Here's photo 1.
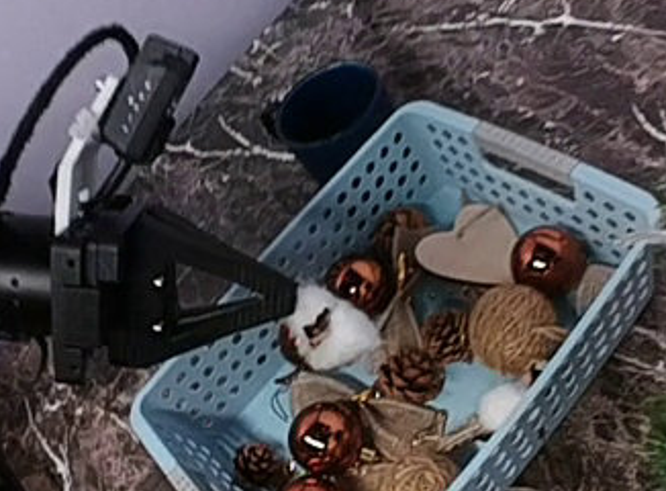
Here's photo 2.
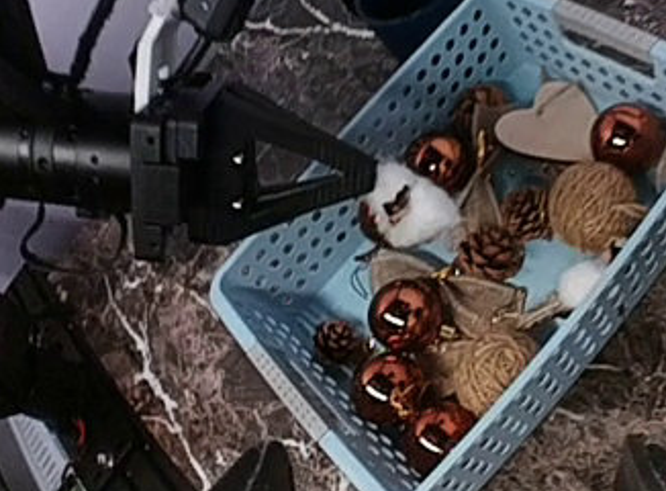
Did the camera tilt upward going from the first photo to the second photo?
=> No.
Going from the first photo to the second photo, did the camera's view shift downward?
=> Yes.
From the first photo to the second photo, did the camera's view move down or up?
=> Down.
